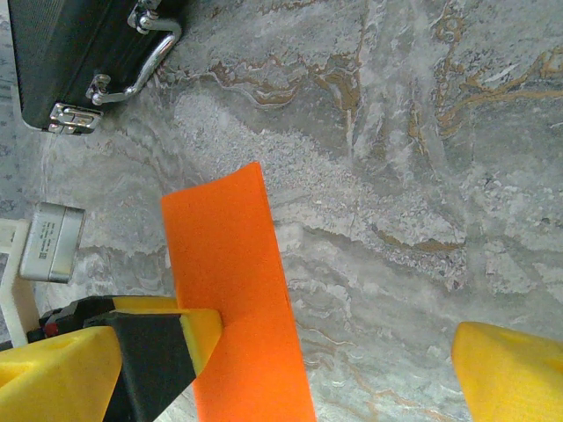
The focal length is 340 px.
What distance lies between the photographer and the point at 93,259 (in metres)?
0.411

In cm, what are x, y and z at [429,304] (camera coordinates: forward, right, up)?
(14.4, 6.2, -3.9)

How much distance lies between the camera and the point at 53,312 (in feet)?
0.749

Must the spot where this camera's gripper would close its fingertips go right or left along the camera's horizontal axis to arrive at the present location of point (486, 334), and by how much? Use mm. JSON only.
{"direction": "right", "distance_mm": 47}

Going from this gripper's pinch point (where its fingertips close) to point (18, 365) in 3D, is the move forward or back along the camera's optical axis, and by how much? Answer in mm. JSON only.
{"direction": "back", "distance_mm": 22}

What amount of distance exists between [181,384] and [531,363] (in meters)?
0.166

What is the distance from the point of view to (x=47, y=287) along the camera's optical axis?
0.568 m

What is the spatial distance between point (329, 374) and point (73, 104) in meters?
0.309

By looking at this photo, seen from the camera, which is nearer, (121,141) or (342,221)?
(342,221)

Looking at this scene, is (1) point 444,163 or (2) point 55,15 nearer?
(1) point 444,163

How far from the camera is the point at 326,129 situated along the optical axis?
17.5 cm

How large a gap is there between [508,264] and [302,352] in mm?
117

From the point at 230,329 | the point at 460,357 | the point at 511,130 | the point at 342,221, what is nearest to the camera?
the point at 460,357

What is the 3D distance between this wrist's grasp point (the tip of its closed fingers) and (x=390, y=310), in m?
0.080

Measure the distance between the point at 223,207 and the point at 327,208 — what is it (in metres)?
0.085

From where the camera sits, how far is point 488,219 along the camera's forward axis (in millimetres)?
128

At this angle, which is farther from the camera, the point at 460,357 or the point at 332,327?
the point at 332,327

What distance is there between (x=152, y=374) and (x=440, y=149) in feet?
0.569

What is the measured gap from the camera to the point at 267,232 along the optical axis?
8.14 inches

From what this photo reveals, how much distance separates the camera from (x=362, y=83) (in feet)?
0.526

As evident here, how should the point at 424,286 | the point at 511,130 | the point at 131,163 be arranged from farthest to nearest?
the point at 131,163
the point at 424,286
the point at 511,130

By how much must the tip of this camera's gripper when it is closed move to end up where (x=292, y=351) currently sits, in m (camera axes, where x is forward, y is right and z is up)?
(0.105, 0.005, -0.046)

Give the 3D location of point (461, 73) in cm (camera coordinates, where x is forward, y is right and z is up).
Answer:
(13.2, 6.9, 5.3)

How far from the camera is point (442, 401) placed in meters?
0.142

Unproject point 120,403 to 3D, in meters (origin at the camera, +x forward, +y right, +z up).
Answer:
(0.175, -0.084, -0.099)

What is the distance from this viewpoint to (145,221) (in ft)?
1.031
